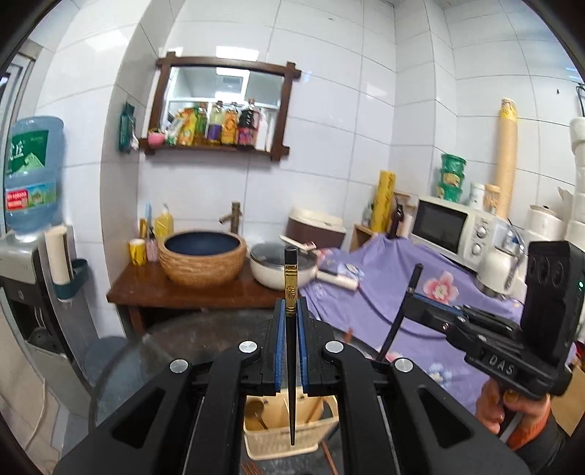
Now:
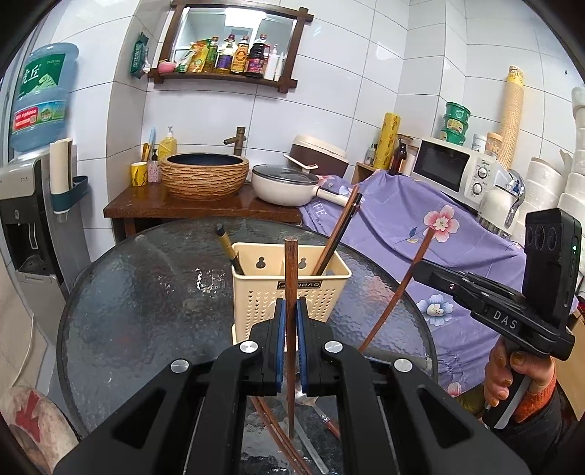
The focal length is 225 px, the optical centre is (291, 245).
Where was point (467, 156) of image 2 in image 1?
[465, 215]
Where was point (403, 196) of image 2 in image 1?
[402, 262]
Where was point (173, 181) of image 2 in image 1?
[172, 271]
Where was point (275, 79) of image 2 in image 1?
[267, 148]
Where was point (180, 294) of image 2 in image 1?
hidden
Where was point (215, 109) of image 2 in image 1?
[209, 183]
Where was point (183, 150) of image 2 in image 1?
[180, 226]
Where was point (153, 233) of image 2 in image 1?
[159, 333]
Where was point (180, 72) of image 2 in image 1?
[169, 144]
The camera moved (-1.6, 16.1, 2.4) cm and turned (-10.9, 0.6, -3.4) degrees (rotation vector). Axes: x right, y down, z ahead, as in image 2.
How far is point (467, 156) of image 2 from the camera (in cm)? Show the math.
In image 1: (465, 215)
Lens distortion: too large to triangulate
Depth by eye ≈ 68.5 cm
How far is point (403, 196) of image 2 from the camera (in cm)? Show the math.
In image 1: (402, 262)
Lens distortion: too large to triangulate
Depth by eye ≈ 95.0 cm
